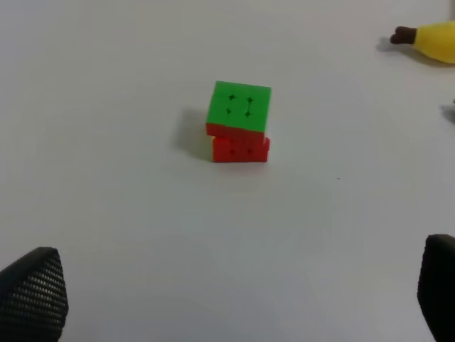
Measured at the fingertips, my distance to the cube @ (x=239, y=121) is 28.0 cm.
